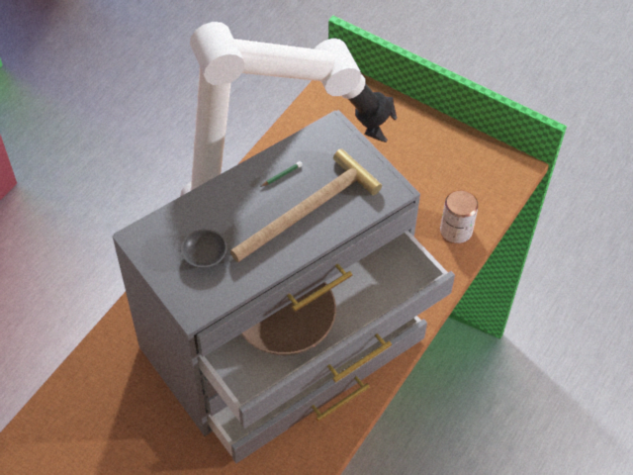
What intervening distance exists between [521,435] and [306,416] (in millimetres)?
1120

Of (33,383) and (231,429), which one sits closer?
(231,429)

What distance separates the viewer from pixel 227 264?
2011 millimetres

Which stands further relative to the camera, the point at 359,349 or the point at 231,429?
the point at 231,429

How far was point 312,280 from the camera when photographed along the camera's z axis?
2051mm

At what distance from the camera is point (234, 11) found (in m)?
4.147

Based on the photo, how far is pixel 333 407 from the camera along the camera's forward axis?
2258 mm

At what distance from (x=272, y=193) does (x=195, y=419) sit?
0.504 metres

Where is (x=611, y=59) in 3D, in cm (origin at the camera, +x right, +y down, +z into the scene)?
(106.5, -64.0, 403.3)

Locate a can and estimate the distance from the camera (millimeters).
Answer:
(459, 216), 2461 millimeters

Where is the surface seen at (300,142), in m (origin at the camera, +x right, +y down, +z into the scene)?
(-0.032, -0.185, 2.174)

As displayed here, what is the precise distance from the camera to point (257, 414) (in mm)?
1996

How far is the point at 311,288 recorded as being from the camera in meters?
2.071

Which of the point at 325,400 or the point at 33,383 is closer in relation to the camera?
the point at 325,400

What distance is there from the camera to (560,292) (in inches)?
136.79

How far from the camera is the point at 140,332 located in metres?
2.288

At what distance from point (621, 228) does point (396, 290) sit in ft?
5.479

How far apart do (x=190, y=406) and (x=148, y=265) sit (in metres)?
0.371

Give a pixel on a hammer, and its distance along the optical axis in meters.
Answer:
[311, 203], 2.061 meters
